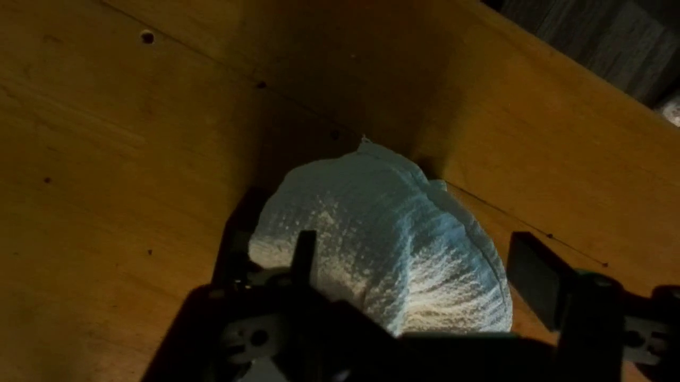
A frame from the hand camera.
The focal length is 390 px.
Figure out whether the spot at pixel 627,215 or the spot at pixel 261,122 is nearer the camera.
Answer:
spot at pixel 261,122
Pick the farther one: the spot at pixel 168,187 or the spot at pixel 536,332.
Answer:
spot at pixel 536,332
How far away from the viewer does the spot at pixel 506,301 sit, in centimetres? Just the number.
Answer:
21.6
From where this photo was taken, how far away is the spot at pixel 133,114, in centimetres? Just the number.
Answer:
30.1
